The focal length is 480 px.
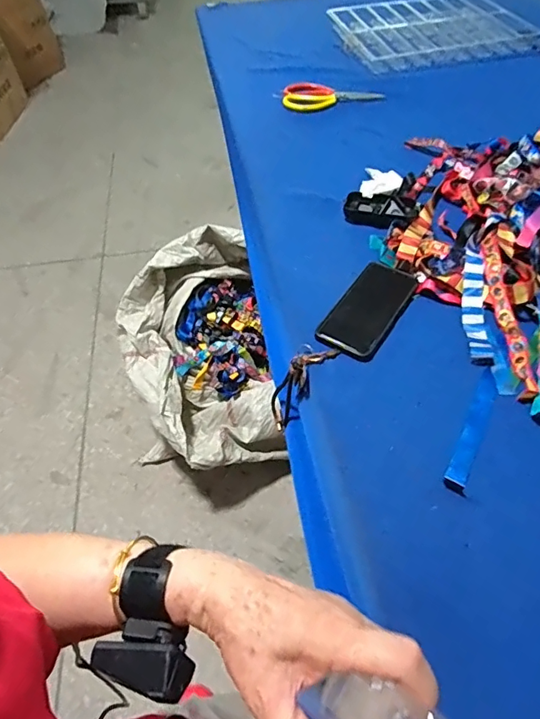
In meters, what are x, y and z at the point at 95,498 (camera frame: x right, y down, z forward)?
(-0.457, 0.365, 1.261)

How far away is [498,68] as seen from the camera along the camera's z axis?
4.022ft

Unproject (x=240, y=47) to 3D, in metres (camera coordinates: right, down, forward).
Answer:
(-0.075, -0.810, 1.251)

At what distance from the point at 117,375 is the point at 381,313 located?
44.16 inches

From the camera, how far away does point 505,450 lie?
20.38 inches

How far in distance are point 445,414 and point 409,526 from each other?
134 mm

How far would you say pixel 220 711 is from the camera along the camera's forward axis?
46.6 centimetres

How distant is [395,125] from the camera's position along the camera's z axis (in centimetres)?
99.9

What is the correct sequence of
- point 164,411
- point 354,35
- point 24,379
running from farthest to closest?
point 24,379
point 354,35
point 164,411

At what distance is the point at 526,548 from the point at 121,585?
0.379 meters

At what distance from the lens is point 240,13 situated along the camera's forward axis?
139.8 centimetres

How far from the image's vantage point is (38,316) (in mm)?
1713

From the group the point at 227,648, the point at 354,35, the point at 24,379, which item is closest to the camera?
the point at 227,648

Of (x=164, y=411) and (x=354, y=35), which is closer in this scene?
(x=164, y=411)

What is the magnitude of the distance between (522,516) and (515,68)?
1240 mm

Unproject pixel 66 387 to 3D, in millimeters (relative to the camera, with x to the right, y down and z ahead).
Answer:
(-632, 88, 1497)

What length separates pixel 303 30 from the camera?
128.8 cm

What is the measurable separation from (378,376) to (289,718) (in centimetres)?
38.1

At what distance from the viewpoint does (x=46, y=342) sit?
1629 mm

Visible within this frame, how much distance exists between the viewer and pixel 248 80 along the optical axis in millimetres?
1117

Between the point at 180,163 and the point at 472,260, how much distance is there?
1.981 metres

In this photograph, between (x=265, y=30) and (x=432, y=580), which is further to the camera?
(x=265, y=30)

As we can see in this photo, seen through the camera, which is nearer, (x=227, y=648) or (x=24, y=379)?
(x=227, y=648)
